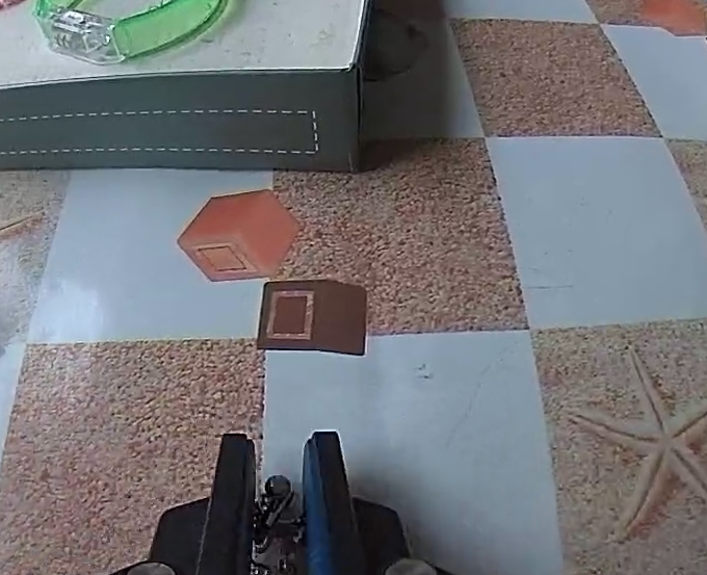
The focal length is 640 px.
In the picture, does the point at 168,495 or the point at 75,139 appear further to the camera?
the point at 75,139

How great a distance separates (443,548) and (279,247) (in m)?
0.086

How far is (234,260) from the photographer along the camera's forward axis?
0.164m

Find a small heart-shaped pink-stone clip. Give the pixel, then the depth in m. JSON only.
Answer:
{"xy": [269, 551], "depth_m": 0.118}

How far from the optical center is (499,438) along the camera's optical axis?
136mm

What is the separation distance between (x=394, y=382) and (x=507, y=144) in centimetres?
8.6

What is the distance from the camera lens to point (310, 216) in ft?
0.562

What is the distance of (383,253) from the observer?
165 millimetres

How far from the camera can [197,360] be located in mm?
148

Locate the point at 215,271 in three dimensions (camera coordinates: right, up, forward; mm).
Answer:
(-35, 4, 162)

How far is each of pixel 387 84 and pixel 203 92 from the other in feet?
0.230

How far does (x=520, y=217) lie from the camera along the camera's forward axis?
0.170 meters

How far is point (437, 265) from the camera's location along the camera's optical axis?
0.532 ft

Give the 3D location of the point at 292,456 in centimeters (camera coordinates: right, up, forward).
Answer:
(-1.3, -3.7, 13.5)

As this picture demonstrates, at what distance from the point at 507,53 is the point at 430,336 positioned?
0.386 ft

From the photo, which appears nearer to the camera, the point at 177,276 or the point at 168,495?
the point at 168,495

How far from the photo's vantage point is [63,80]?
152mm
